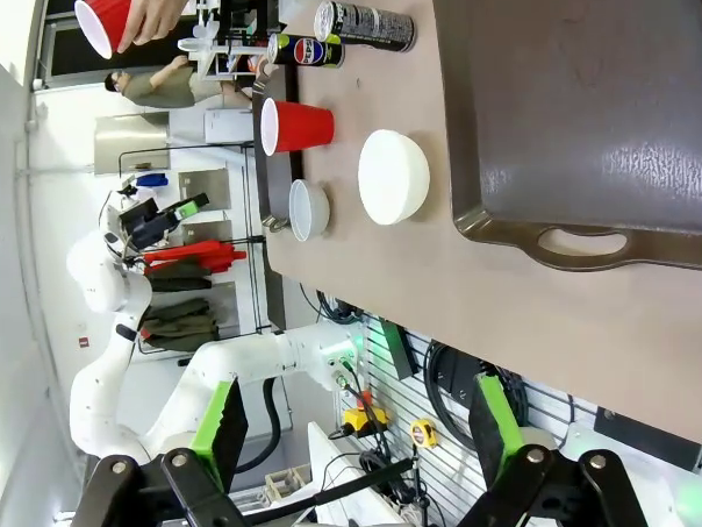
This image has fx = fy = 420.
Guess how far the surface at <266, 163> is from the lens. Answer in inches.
42.3

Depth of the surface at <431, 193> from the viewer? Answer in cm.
48.4

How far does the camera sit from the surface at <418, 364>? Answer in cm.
82.6

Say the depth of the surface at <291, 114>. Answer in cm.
64.4

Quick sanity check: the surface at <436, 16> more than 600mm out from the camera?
Nope

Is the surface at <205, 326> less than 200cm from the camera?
Nope

